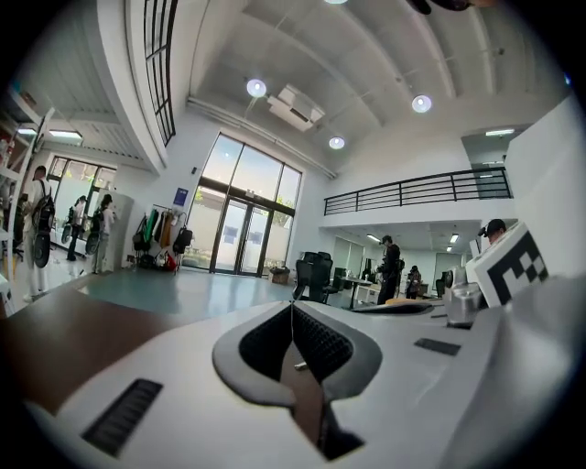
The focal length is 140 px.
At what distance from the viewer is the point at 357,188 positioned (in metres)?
4.88

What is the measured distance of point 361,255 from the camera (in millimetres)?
7544

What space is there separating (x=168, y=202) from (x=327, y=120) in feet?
19.48

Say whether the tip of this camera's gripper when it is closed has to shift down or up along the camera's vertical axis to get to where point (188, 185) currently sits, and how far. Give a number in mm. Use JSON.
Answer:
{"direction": "up", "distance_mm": 1393}

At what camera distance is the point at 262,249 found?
4.84m

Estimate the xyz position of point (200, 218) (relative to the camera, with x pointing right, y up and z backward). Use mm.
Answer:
(-2758, 450, -3674)

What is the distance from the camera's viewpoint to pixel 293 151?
486.5 centimetres

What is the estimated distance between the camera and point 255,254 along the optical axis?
15.458 feet

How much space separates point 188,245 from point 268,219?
2.77 m

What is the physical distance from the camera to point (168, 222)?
267.5cm

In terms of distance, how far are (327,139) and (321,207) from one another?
3.00 m

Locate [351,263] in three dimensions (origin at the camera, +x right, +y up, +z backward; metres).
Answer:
(3.202, -1.634, -7.130)

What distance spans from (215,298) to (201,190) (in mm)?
3153

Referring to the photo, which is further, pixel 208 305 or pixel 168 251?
pixel 168 251

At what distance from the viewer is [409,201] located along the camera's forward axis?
10.892 ft

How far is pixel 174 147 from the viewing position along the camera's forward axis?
284.7 centimetres

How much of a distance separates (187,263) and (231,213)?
80.45 inches

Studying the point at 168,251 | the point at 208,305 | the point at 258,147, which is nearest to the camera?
the point at 208,305

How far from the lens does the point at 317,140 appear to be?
207.50 inches

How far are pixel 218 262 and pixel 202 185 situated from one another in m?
2.44

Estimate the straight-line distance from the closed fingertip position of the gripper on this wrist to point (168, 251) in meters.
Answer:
4.08

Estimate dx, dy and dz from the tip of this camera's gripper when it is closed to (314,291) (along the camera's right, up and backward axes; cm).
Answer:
(33.4, -85.3, -193.0)

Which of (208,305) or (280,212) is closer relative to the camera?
(208,305)

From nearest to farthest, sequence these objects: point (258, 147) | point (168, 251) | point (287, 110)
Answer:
1. point (168, 251)
2. point (287, 110)
3. point (258, 147)

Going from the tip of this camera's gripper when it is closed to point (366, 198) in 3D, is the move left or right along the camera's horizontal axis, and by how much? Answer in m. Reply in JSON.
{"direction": "right", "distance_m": 2.639}

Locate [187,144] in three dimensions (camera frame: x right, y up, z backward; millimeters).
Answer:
(-3091, 2629, -3058)

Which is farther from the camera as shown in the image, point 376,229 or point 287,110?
point 376,229
